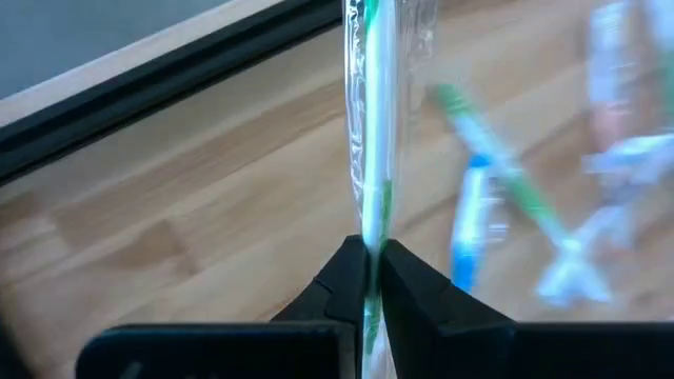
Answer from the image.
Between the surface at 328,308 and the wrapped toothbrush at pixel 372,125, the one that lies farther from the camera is the wrapped toothbrush at pixel 372,125.
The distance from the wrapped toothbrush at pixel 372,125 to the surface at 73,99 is 18 centimetres.
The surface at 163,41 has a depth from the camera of 19 centimetres.
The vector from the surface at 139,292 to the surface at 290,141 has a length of 13 centimetres.
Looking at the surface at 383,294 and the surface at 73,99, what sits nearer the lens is the surface at 383,294.
